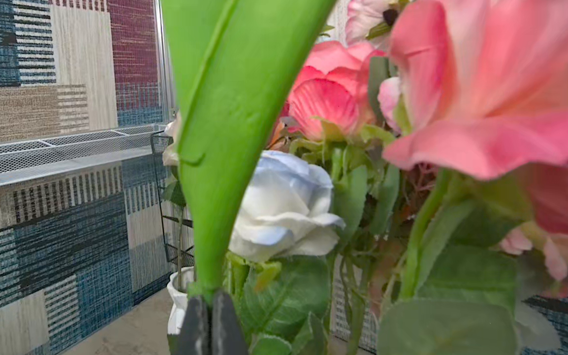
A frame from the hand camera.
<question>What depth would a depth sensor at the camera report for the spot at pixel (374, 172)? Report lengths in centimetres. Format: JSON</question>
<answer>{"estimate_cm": 20}</answer>
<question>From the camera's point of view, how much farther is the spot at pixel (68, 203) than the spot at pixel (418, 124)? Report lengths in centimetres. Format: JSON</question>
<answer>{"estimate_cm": 55}</answer>
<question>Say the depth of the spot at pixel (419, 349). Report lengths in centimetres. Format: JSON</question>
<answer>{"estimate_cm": 15}</answer>
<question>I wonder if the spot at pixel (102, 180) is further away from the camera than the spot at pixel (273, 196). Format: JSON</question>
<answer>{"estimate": true}</answer>
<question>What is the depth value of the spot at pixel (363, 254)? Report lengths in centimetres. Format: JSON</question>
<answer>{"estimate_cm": 22}</answer>
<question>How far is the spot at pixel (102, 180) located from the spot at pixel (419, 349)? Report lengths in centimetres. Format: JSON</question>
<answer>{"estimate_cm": 75}</answer>
